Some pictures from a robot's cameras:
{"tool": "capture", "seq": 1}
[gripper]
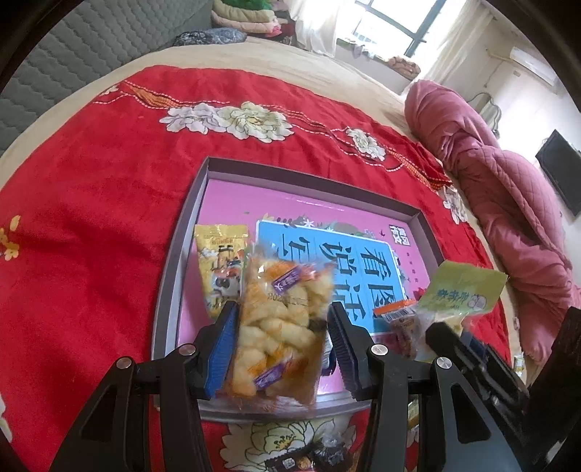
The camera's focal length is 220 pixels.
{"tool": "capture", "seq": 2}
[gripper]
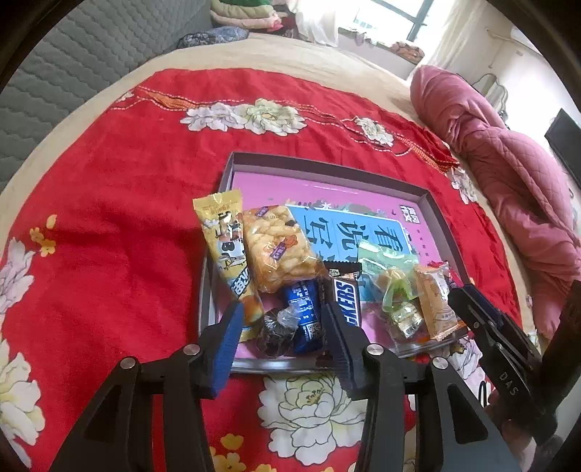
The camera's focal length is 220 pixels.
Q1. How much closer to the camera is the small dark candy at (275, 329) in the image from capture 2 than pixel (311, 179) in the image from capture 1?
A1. 100 mm

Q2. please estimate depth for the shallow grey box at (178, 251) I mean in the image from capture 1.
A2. roughly 155 mm

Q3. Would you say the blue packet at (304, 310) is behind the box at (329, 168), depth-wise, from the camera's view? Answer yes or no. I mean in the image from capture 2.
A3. no

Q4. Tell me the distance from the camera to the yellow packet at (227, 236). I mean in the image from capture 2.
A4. roughly 162 mm

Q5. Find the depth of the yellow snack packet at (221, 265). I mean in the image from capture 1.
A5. roughly 145 mm

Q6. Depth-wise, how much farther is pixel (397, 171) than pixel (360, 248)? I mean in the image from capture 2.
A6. roughly 109 mm

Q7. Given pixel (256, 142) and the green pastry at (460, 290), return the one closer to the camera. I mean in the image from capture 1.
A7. the green pastry at (460, 290)

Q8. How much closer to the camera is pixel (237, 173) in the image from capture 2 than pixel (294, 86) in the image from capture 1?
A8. 192 mm

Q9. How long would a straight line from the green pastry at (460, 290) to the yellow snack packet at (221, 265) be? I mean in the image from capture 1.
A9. roughly 163 mm

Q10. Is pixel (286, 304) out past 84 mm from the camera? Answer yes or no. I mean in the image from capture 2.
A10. yes

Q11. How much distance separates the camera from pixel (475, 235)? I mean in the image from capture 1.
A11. roughly 393 mm

